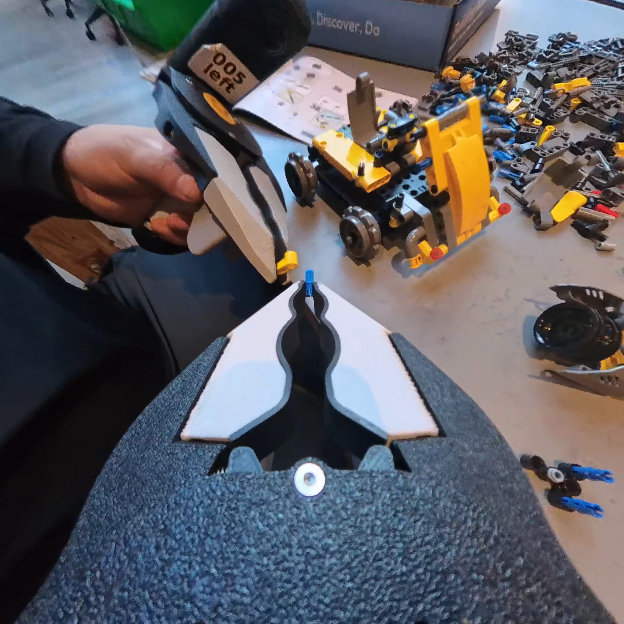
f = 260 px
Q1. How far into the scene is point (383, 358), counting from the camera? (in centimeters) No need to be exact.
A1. Around 9 centimeters.

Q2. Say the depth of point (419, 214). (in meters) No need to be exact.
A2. It's 0.17 meters away.

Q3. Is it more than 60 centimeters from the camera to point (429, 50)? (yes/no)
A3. No

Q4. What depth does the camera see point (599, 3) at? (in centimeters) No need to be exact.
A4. That's 36 centimeters.

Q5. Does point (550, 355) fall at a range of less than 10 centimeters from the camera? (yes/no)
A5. No

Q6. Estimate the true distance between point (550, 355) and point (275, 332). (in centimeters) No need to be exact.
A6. Best guess: 18 centimeters.

